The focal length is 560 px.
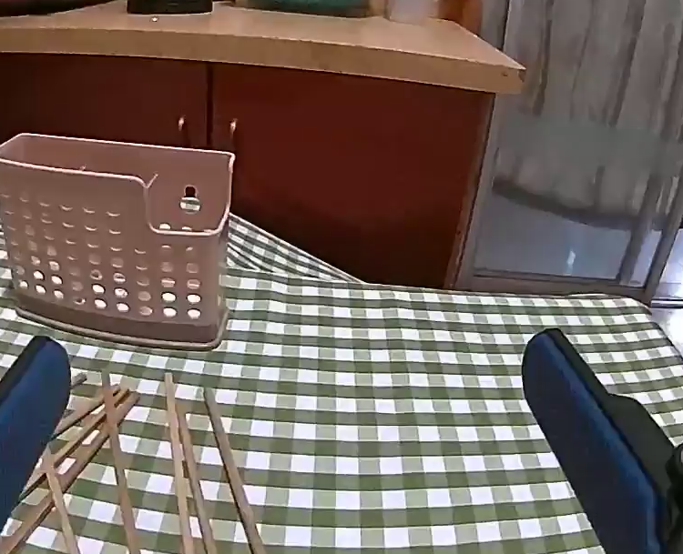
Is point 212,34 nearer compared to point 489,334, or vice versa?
point 489,334

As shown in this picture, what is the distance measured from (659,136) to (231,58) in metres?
1.447

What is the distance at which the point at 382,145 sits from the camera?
737 mm

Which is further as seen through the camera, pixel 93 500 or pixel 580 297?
pixel 580 297

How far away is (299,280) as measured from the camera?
0.534m

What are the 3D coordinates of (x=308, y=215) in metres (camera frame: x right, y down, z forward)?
(-0.047, -0.088, 0.794)

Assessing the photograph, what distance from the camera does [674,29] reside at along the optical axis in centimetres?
135.9

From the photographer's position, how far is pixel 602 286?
1705 mm

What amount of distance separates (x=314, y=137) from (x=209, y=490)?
0.522 metres

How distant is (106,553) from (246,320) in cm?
24.4

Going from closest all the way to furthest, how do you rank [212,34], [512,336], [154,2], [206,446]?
1. [206,446]
2. [512,336]
3. [212,34]
4. [154,2]

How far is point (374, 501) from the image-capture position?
33.1 cm

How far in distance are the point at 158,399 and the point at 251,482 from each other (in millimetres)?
96

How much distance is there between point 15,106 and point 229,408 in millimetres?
621

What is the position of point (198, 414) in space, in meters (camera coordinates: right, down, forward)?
(-0.098, 0.098, 0.375)

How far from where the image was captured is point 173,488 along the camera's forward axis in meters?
0.318

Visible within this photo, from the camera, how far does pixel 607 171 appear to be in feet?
5.265

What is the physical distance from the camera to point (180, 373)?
1.335 feet

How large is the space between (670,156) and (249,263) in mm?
1442

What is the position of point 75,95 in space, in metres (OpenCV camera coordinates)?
(-0.379, -0.250, 0.699)

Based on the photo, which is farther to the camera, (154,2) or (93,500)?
(154,2)

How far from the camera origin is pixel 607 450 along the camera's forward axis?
0.273 feet

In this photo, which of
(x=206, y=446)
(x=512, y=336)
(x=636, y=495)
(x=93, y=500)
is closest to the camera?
(x=636, y=495)
